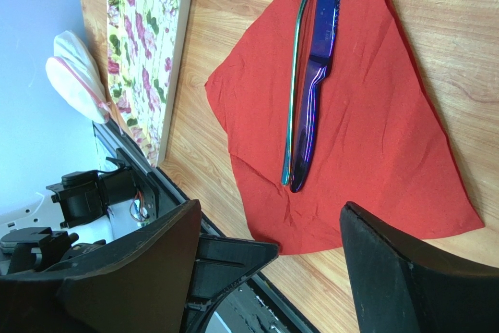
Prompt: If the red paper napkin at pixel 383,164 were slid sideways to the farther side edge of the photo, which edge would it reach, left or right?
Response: left

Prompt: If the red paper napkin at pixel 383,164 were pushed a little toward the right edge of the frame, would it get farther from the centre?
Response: yes

